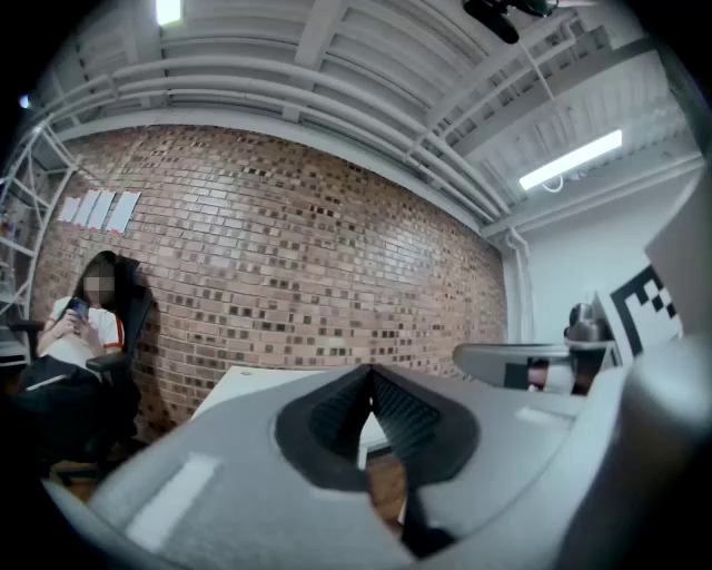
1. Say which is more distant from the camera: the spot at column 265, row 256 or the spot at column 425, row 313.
the spot at column 425, row 313
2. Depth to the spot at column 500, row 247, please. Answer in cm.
233cm
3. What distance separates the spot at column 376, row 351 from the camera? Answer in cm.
103cm
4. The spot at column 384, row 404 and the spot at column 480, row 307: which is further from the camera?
the spot at column 480, row 307
